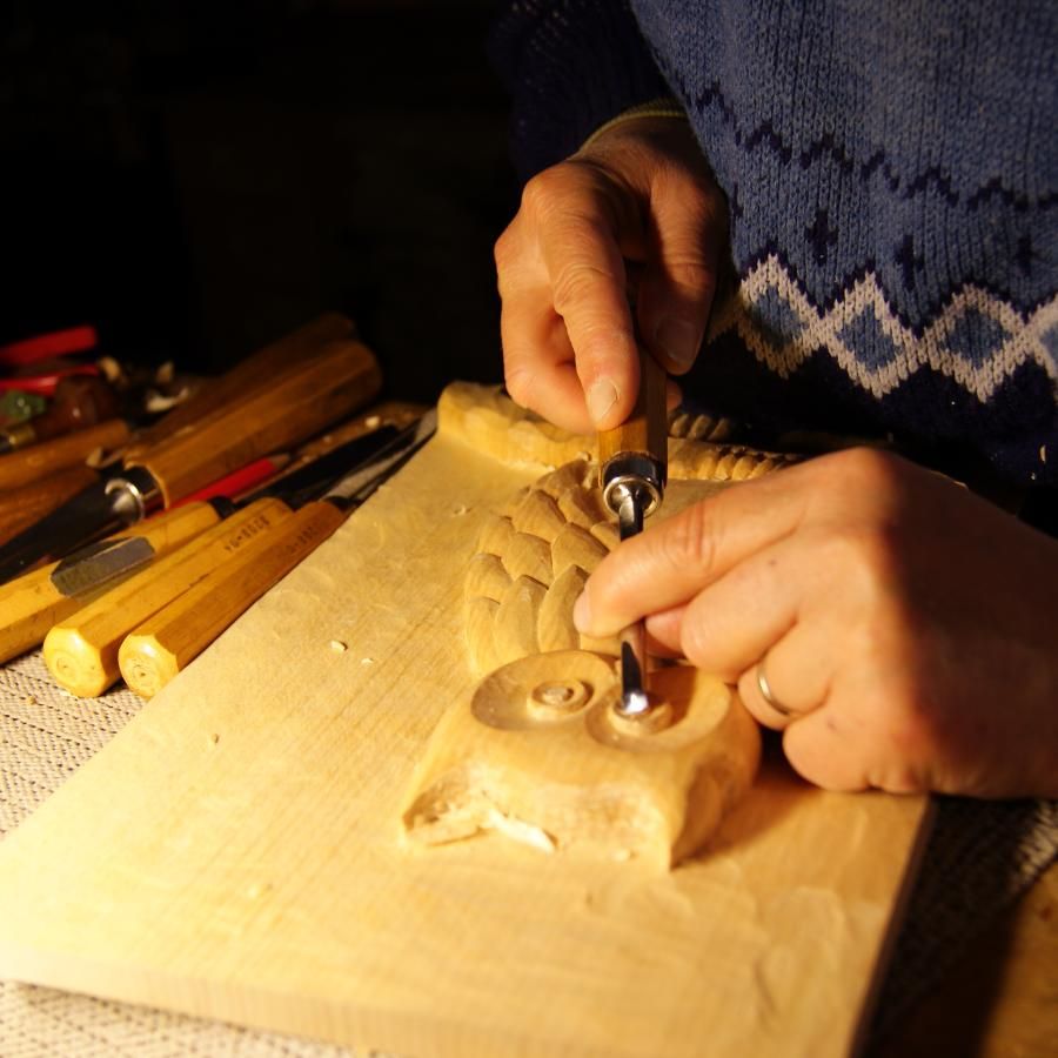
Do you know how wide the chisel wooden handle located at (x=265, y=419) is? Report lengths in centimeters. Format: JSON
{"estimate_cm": 3.0}
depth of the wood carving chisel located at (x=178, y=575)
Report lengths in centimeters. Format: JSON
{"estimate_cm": 84.9}
